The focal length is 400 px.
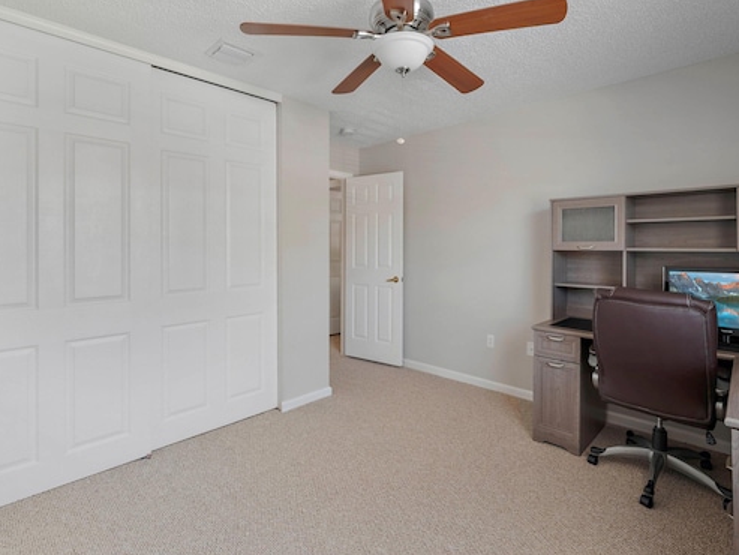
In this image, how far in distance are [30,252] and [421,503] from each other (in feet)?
7.71

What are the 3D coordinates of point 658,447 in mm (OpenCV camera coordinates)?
(1590, 927, 2121)

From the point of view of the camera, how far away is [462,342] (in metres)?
3.81

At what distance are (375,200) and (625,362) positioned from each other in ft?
9.70

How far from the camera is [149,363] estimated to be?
260 centimetres

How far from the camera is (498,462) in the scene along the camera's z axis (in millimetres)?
2389

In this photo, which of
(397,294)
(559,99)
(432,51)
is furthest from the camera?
(397,294)

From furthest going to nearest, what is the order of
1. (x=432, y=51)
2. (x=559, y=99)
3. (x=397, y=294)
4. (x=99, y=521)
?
(x=397, y=294) > (x=559, y=99) > (x=99, y=521) > (x=432, y=51)

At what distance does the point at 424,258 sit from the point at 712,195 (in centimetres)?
237

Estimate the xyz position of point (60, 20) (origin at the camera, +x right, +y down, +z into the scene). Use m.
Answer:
(-1.57, -1.32, 2.16)

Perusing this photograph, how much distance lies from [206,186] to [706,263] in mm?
3263

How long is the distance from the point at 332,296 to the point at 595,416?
405 centimetres

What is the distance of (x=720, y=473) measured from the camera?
2.17 metres

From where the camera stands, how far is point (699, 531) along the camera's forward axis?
174 centimetres

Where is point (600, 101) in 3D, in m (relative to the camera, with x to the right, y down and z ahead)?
(1.71, -1.30, 2.81)

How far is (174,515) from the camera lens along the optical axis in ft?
6.66

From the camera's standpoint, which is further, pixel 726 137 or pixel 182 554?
pixel 726 137

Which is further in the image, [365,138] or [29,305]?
[365,138]

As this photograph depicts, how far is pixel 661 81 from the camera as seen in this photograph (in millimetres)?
2526

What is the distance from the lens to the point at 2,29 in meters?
2.09

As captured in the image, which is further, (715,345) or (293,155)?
(293,155)

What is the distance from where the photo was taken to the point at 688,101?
7.98ft

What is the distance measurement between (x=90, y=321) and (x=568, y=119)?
347 centimetres
